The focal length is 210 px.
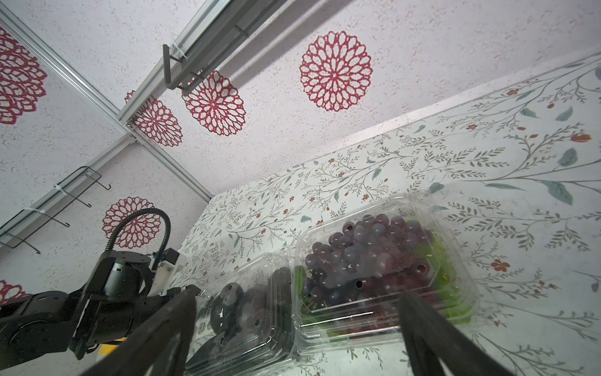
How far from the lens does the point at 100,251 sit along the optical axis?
0.671 m

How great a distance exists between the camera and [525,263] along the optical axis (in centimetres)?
22.9

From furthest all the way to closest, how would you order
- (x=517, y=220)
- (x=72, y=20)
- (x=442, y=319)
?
(x=72, y=20) → (x=517, y=220) → (x=442, y=319)

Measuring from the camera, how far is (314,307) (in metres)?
0.259

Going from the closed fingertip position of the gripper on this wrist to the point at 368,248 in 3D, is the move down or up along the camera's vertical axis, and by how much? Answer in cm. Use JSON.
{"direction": "down", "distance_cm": 2.5}

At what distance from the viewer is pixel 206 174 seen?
2.952 ft

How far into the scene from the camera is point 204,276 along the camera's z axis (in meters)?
0.571

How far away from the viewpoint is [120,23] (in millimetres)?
547

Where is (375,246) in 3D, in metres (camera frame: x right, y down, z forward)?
(0.097, 0.073, 0.263)

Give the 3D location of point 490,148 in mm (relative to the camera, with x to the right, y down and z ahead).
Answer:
(313, -55, 341)

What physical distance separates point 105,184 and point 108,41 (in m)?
0.412

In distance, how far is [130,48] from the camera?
1.926 ft

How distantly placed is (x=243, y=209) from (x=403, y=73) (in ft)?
1.851

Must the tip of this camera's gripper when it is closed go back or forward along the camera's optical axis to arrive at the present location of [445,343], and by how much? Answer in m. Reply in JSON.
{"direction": "back", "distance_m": 0.028}

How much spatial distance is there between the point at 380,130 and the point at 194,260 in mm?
657

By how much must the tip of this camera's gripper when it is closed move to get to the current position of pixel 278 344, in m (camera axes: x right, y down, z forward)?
(-0.025, 0.136, 0.167)

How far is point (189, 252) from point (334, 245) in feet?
2.029

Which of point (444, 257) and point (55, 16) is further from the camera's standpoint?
point (55, 16)

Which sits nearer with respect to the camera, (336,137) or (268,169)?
(336,137)

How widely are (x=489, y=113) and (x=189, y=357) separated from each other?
635 millimetres

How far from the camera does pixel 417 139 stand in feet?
1.467

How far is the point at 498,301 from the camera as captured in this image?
22.3 centimetres

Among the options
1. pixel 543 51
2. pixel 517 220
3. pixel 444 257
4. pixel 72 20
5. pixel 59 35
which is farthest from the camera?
pixel 59 35

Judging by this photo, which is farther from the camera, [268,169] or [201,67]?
[268,169]

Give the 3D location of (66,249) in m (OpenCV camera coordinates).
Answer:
(-0.676, 0.178, 0.611)

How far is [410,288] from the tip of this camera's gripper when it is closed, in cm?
17.9

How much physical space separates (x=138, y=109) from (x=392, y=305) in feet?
2.917
